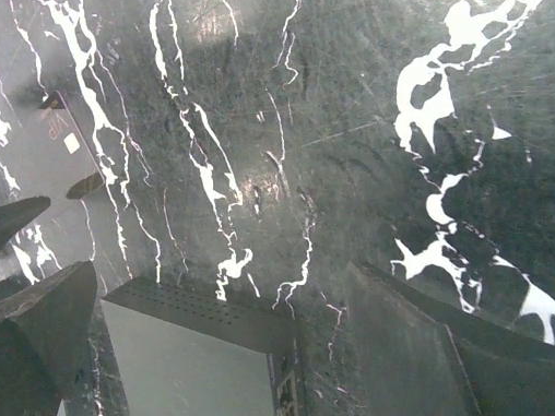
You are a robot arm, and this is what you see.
Which object, the surface at (56, 171) or the surface at (534, 318), has more distance to the camera? Answer in a sentence.
Of the surface at (56, 171) and the surface at (534, 318), the more distant from the viewpoint is the surface at (56, 171).
What's nearer the camera in this picture, the surface at (527, 0) or the surface at (180, 247)? Answer in a sentence.
In this photo, of the surface at (527, 0) and the surface at (180, 247), the one closer to the camera is the surface at (527, 0).
What depth would a depth sensor at the camera report for the surface at (523, 161)? I need it in centimetres. Roughly is fine. Answer in a sentence.
The camera sees the surface at (523, 161) at a depth of 13 centimetres.
i need the depth for the surface at (437, 208)
I need it in centimetres. Roughly is fine. Answer in a sentence.
Along the camera's viewing axis, the surface at (437, 208) is 15 centimetres out.
what depth is the surface at (497, 117) at
I need it in centimetres. Roughly is fine. Answer in a sentence.
From the lens, the surface at (497, 117) is about 13 centimetres away.
